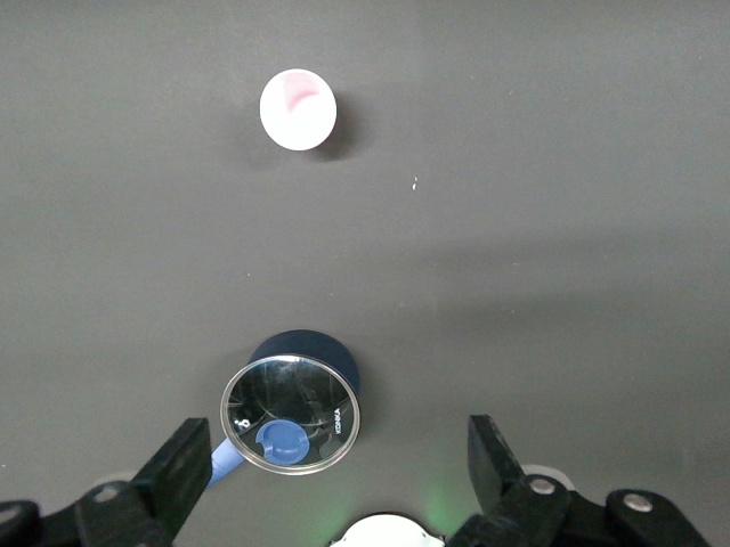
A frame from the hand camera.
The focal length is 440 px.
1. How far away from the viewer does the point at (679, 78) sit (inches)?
That's 19.3 inches.
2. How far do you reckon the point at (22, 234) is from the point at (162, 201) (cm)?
The distance is about 19.5 centimetres.
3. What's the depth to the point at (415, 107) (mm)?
Maybe 507 millimetres.
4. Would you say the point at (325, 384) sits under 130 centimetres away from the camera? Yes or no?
yes
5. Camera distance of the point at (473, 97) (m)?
About 0.502 metres from the camera.
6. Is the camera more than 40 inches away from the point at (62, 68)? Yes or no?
no
